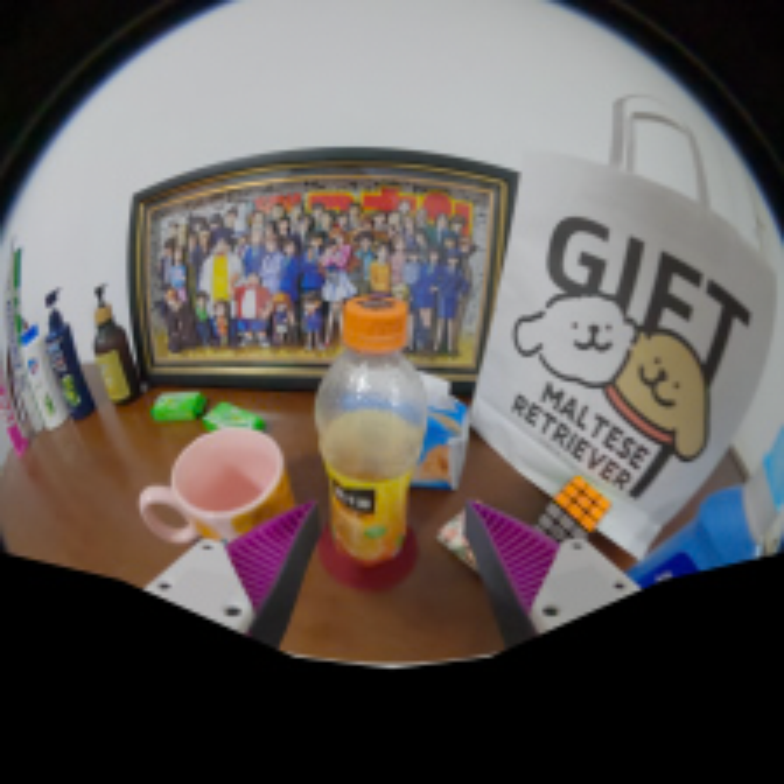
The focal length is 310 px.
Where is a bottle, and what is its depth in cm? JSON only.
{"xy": [372, 404], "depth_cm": 14.8}
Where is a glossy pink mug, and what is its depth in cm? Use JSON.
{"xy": [225, 484], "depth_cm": 24.6}
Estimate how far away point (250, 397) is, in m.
0.437
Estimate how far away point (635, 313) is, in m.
0.196
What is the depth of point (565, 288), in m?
0.247
